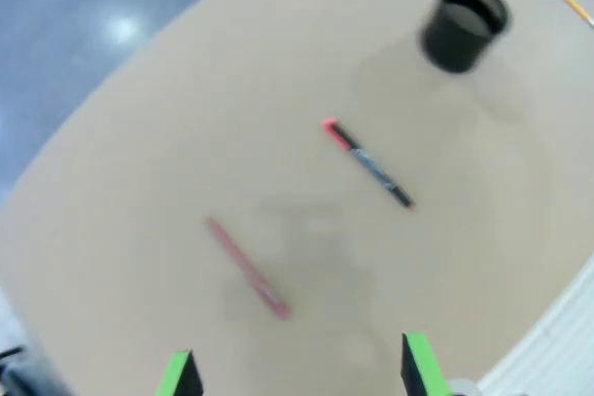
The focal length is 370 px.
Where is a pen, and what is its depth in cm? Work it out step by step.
Pixel: (335, 129)
Endpoints: (326, 119), (411, 209)
Apparent size = sqrt((411 - 326)^2 + (209 - 119)^2) = 124 px
Actual size ≈ 13.9 cm
Distance = focal length * actual size / apparent size = 370 * 13.9 / 124 = 41.5 cm
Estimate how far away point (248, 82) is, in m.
0.41
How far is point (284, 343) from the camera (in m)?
0.42
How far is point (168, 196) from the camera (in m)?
0.42
